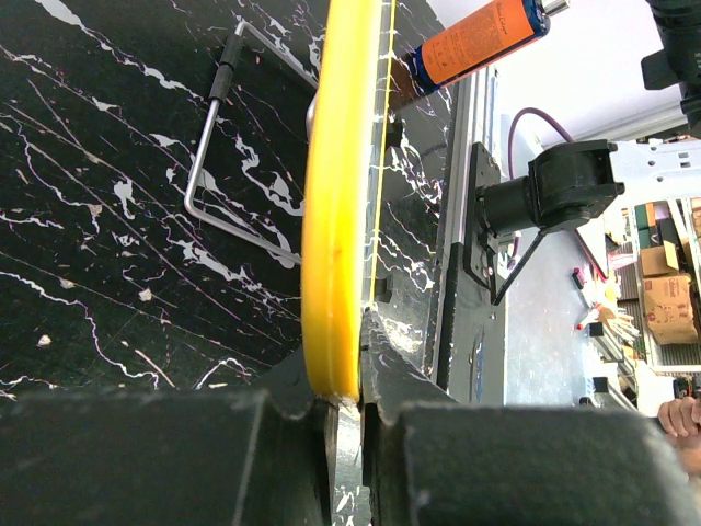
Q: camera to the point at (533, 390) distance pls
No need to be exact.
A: 57 centimetres.
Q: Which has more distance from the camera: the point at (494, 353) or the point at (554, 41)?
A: The point at (554, 41).
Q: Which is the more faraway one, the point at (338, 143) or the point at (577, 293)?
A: The point at (577, 293).
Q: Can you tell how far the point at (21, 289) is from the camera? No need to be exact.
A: 18 centimetres.
